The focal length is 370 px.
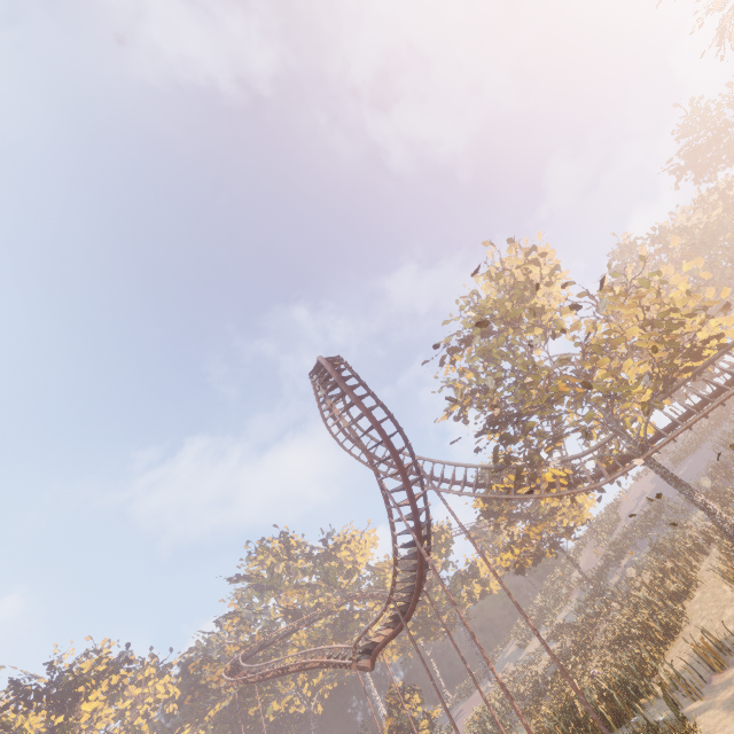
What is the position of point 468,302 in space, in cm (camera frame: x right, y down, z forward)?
(698, -446, 2523)

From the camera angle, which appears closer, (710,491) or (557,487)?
(557,487)

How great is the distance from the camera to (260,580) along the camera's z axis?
70.8 metres

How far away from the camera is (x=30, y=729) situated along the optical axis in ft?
137

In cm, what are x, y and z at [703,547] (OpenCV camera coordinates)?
(2326, 1248, 2536)

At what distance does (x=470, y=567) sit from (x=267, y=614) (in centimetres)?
4076

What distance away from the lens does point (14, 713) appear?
3919 centimetres

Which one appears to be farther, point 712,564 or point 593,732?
point 712,564

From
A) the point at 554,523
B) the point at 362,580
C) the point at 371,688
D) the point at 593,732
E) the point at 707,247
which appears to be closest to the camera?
the point at 593,732

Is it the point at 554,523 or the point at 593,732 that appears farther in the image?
the point at 554,523

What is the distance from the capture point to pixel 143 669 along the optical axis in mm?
64688

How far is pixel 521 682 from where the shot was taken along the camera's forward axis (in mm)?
37281

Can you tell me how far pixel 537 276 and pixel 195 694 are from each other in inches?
3776

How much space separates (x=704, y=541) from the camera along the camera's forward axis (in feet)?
86.6

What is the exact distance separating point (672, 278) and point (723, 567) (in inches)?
595

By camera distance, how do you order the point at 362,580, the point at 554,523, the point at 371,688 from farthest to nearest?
the point at 362,580
the point at 371,688
the point at 554,523

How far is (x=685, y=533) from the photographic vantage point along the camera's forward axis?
30.6 m

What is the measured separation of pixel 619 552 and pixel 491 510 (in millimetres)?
16003

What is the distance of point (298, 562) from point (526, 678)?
48278 millimetres

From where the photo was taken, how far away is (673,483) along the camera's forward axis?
18.6 meters

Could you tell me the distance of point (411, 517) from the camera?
18469mm

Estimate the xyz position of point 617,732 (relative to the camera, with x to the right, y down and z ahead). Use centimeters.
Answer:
(992, 1446, 1453)

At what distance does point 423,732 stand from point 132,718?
59.8 meters
